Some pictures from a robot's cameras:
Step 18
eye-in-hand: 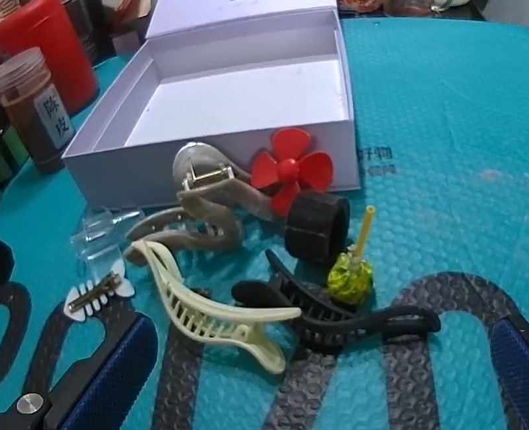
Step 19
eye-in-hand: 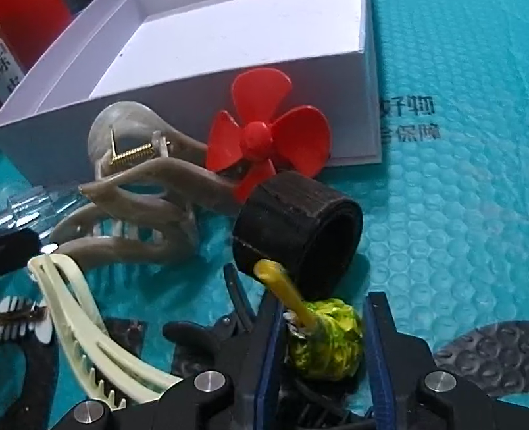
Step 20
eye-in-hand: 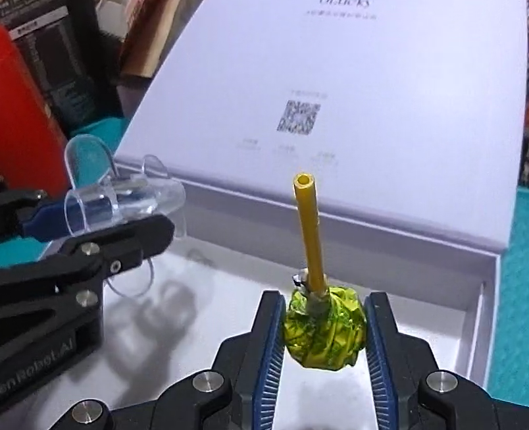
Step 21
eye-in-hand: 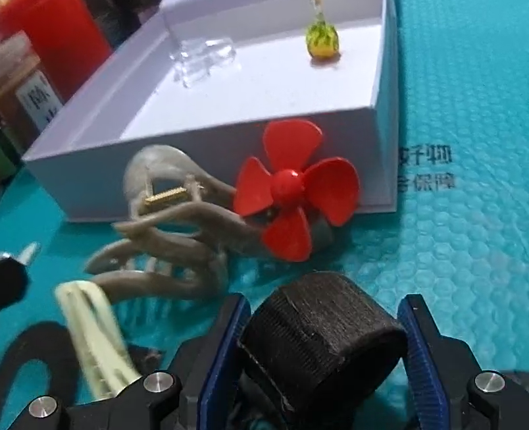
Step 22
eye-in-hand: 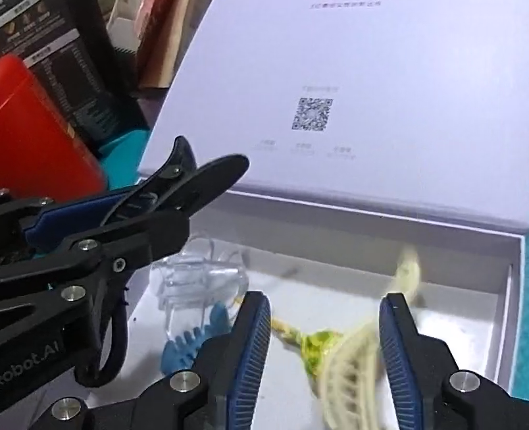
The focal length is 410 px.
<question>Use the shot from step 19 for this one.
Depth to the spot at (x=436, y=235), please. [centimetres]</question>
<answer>14.6</answer>
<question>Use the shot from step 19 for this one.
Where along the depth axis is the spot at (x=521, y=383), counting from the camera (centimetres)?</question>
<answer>10.5</answer>
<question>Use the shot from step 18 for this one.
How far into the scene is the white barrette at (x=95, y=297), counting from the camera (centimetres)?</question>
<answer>25.5</answer>
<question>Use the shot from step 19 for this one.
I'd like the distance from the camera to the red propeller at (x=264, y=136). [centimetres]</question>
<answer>14.0</answer>
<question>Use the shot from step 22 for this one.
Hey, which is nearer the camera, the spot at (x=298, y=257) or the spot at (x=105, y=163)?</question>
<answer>spot at (x=298, y=257)</answer>
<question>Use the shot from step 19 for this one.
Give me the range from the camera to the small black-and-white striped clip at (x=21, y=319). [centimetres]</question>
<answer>18.2</answer>
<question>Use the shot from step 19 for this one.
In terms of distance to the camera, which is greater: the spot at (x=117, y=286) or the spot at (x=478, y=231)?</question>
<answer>spot at (x=117, y=286)</answer>
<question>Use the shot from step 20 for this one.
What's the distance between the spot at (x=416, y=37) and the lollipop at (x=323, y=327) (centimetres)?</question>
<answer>17.1</answer>
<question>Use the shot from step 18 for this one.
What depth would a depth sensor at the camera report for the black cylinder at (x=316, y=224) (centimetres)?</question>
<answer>21.6</answer>
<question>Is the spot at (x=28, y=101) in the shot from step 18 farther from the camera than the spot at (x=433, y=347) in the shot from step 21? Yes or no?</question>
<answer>yes</answer>
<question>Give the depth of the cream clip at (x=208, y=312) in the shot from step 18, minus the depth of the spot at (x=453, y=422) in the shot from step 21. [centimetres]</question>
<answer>14.5</answer>
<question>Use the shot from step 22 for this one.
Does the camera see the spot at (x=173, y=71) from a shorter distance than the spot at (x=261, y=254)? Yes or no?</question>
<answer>no</answer>
